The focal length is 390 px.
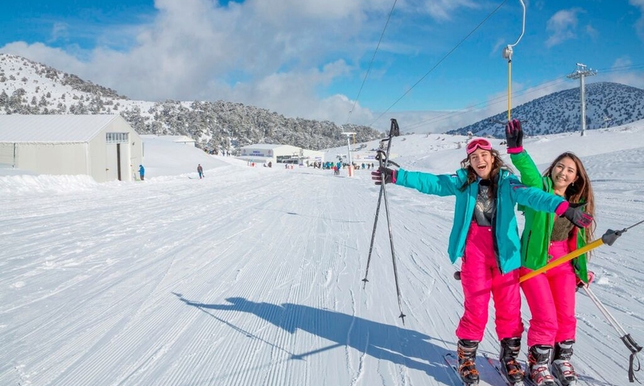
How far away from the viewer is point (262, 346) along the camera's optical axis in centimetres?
373

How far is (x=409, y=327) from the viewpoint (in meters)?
4.05

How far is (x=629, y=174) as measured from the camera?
59.0 feet

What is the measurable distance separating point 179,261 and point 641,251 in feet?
26.0

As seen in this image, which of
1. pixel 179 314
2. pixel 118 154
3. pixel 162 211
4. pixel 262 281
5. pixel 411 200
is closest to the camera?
pixel 179 314

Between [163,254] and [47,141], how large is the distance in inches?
856

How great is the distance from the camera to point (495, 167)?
312 centimetres

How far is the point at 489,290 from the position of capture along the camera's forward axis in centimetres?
301

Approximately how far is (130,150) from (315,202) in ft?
61.0

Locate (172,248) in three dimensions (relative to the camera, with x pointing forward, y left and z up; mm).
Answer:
(7816, 2992, -1105)

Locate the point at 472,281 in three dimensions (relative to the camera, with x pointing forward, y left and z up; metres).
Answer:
(3.01, -1.16, -0.69)

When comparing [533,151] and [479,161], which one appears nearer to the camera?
[479,161]

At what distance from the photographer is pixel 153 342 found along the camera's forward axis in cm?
379

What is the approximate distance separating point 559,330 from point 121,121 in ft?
101

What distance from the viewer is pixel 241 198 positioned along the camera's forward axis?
1758 centimetres

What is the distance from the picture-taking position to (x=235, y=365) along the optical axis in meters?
3.39

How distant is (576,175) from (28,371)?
190 inches

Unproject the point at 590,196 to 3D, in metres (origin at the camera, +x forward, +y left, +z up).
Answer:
(3.11, -2.14, -0.03)

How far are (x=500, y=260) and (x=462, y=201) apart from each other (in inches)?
20.8

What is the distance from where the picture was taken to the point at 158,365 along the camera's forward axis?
3365 millimetres

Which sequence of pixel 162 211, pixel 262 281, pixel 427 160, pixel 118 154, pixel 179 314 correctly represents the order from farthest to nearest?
pixel 427 160 > pixel 118 154 > pixel 162 211 > pixel 262 281 > pixel 179 314

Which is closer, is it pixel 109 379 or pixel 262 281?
pixel 109 379
